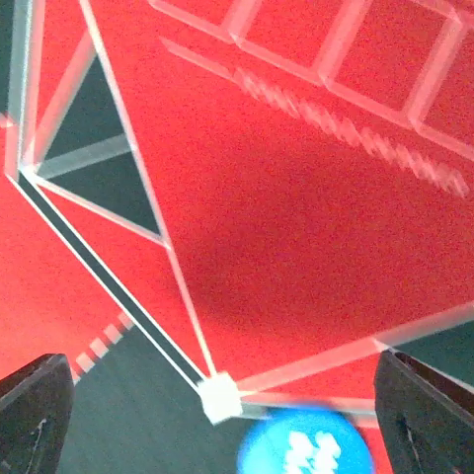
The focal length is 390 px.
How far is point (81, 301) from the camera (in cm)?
14.3
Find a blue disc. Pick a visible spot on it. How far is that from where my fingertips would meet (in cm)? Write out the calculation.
Where the fingertips would meet: pixel (222, 376), depth ≈ 9.5 cm
Blue disc: pixel (304, 439), depth ≈ 13.7 cm
Ahead = object depth - fingertip depth = 13.7 - 9.5 = 4.2 cm
Right of the fingertips ≈ 3.0 cm
Down from the fingertips ≈ 3.9 cm
Total distance = √(ahead² + right² + down²) = √(4.2² + 3.0² + 3.9²) = 6.5 cm
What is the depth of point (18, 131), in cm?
14.4
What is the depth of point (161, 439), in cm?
14.2
